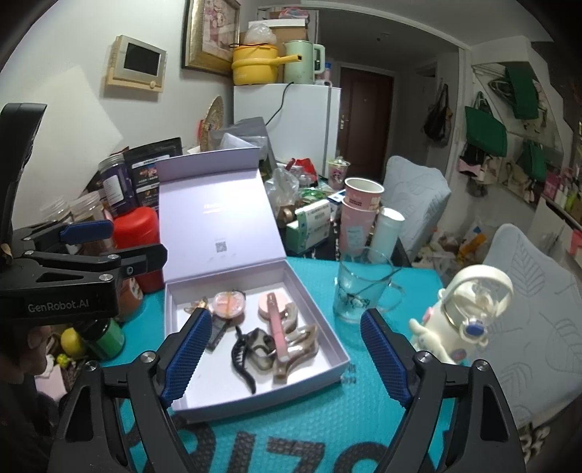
Operator: camera to the point at (262, 200) distance pls
Use m. Use a full sentence.
Robot: From where the picture was taken, the point at (262, 200) is about 0.448 m away.
Operator: Need to know the nearer one: the point at (453, 361) or the point at (444, 320). Use a full sentence.
Robot: Of the point at (453, 361) and the point at (444, 320), the shallower in depth is the point at (453, 361).
Operator: Which one is closer up, the point at (409, 146) or the point at (371, 258)? Use a full sentence.
Robot: In this photo, of the point at (409, 146) and the point at (371, 258), the one closer to the camera is the point at (371, 258).
